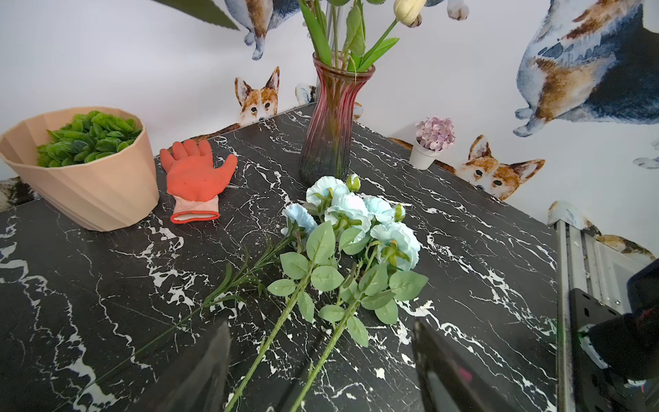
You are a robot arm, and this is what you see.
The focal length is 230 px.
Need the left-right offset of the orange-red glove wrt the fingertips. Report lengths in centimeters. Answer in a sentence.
That's 21.5 centimeters left.
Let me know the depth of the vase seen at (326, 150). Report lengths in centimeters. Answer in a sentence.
It's about 40.4 centimeters away.
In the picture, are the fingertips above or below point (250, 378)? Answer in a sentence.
In the picture, the fingertips are above point (250, 378).
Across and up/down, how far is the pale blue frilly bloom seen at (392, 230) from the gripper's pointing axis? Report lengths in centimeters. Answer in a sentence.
The sideways and vertical offset from the gripper's axis to the pale blue frilly bloom seen at (392, 230) is 10.2 centimeters right and 10.1 centimeters down.
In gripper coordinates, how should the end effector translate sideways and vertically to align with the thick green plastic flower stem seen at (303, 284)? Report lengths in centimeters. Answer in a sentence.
The alignment correction needed for the thick green plastic flower stem seen at (303, 284) in the gripper's own frame is 2.4 centimeters left and 12.1 centimeters down.
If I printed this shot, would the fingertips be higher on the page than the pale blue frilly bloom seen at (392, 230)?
No.
